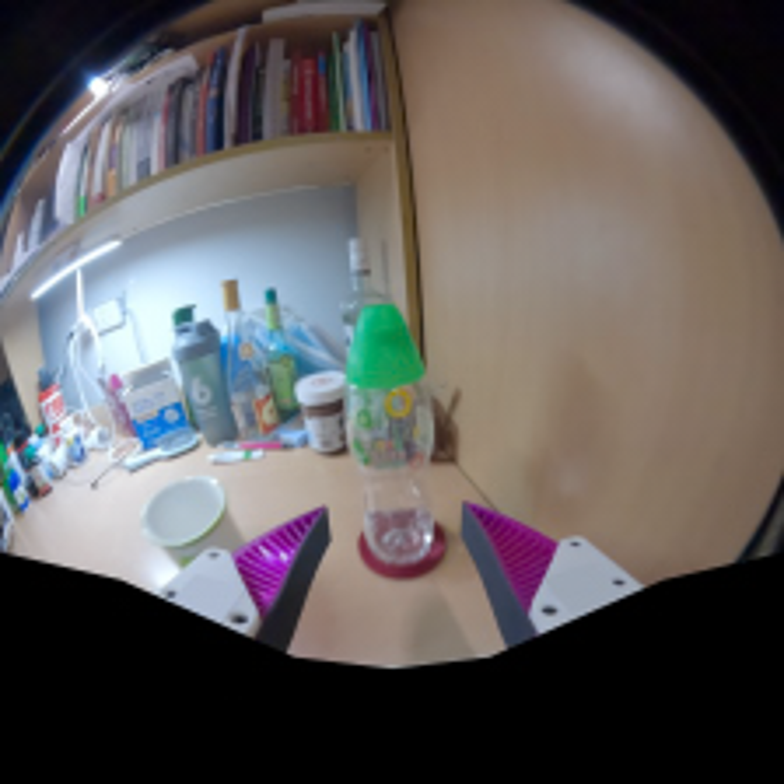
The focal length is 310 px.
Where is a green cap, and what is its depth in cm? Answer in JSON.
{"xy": [383, 355], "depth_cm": 18.5}
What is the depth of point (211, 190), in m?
0.368
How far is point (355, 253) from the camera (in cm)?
43.9
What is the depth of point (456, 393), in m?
0.372
